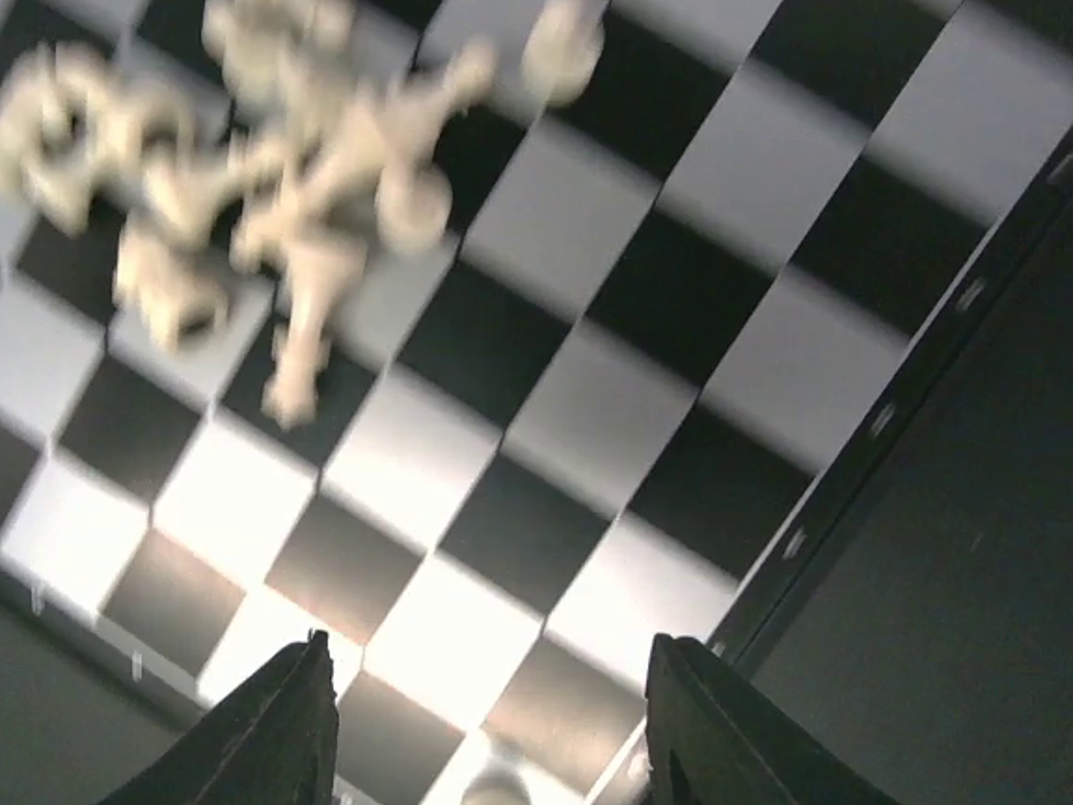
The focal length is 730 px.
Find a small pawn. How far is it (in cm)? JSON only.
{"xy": [565, 41], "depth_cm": 15.8}
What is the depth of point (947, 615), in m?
0.174
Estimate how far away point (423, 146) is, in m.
0.153
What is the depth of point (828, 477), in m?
0.161
